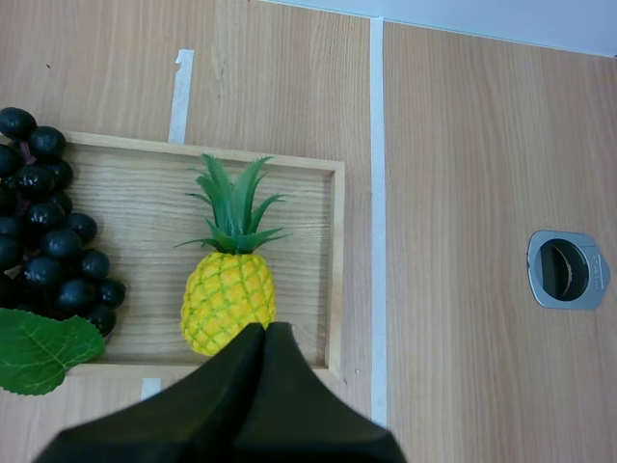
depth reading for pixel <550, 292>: 12.9 inches
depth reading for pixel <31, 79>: 11.2 inches
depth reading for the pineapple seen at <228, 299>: 8.6 inches
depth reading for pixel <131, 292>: 10.4 inches
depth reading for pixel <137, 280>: 10.4 inches
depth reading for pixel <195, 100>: 12.0 inches
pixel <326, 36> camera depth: 13.2 inches
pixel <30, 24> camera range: 11.5 inches
